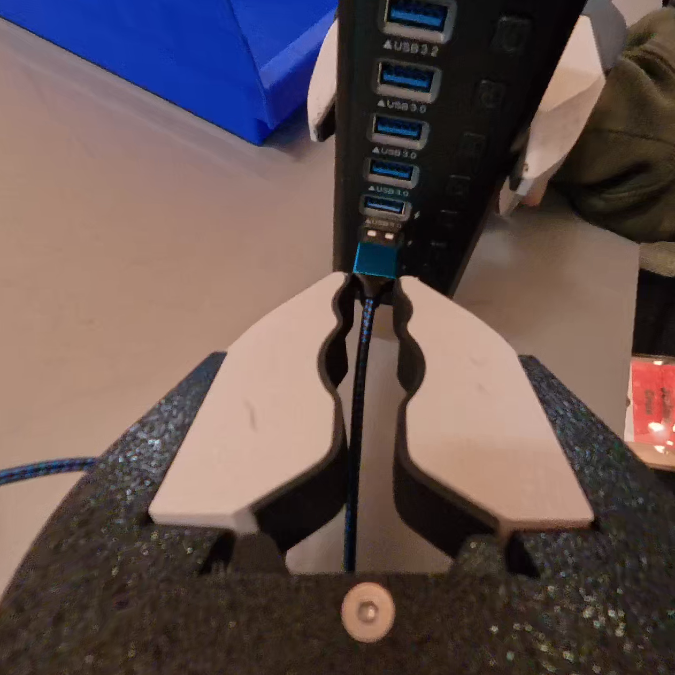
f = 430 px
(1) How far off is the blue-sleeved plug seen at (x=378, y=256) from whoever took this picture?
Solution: approximately 136 mm
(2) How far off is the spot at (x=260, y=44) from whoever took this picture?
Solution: approximately 323 mm
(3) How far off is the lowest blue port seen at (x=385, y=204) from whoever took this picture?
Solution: approximately 129 mm
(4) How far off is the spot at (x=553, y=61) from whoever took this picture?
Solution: approximately 91 mm
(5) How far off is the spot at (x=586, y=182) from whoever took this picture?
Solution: approximately 237 mm
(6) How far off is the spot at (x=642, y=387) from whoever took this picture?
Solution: approximately 266 mm
